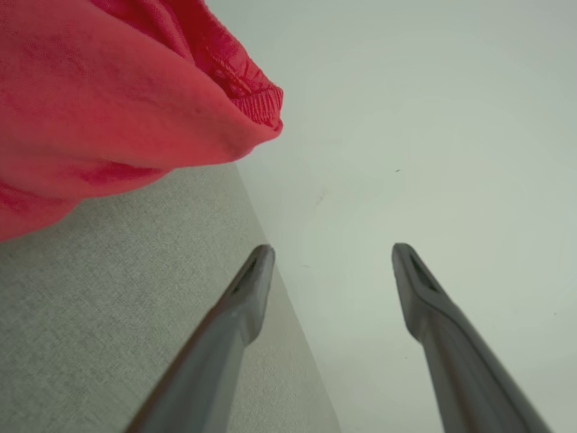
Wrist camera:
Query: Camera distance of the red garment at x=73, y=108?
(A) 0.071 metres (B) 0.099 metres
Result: B
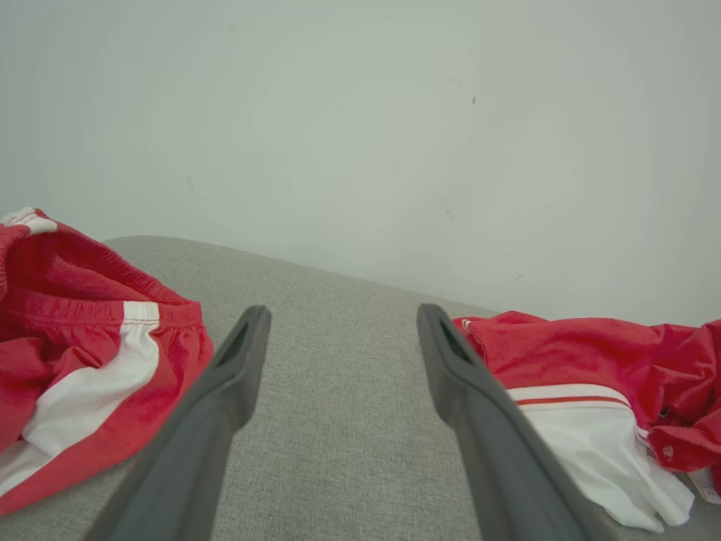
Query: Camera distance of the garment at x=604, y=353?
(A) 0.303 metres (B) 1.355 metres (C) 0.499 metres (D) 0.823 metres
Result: A
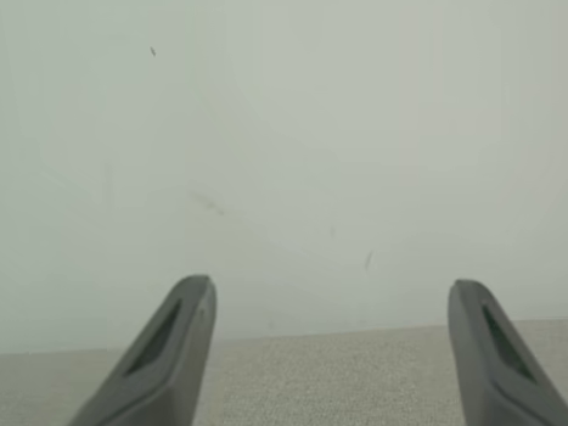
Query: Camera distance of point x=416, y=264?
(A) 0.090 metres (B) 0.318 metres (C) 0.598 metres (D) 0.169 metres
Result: C
